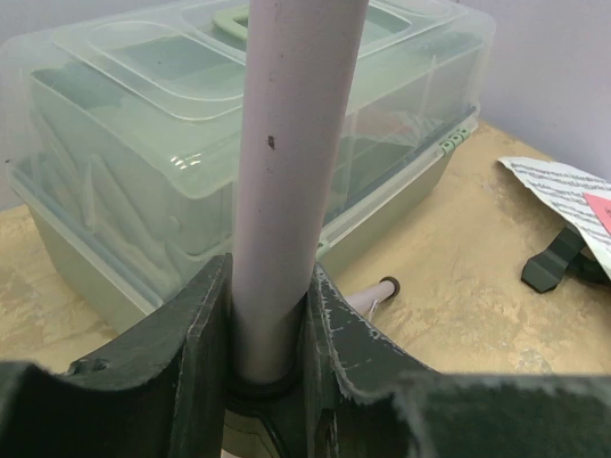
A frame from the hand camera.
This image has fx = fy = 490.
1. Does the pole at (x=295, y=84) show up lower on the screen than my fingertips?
no
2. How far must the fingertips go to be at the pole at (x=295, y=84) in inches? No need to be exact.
3
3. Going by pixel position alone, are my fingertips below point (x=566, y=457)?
no
